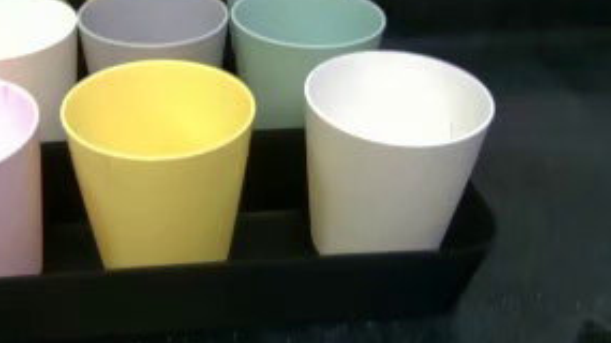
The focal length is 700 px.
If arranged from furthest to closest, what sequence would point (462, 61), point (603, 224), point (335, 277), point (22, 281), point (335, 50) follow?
point (462, 61), point (603, 224), point (335, 50), point (335, 277), point (22, 281)

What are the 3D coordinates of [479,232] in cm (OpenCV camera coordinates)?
(7.0, 2.5, 30.4)

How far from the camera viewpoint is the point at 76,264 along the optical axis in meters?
0.313

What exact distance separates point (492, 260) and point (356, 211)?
0.092 meters

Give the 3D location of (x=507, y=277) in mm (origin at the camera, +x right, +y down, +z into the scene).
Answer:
(90, 48, 336)

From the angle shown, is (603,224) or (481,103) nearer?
(481,103)

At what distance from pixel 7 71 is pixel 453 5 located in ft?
1.076

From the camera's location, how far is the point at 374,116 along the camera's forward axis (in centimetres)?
31.8

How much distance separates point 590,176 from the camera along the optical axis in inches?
16.00

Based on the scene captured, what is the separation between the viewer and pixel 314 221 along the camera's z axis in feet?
1.023

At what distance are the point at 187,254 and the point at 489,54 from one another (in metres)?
0.333

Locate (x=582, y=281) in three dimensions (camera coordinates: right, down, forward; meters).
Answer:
(0.123, 0.049, 0.338)

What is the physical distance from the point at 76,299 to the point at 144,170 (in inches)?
2.52

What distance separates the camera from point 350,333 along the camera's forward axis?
0.299 meters

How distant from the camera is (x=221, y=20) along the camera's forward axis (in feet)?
1.153

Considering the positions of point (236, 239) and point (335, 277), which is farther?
point (236, 239)

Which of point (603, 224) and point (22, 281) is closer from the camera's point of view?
point (22, 281)

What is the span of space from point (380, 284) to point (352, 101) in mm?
80

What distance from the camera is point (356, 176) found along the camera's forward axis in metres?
0.275

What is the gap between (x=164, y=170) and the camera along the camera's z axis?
239 millimetres

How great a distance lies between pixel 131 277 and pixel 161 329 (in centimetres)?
3.3

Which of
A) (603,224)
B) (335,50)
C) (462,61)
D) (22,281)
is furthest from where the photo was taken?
(462,61)

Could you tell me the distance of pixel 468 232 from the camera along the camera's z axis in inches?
12.21
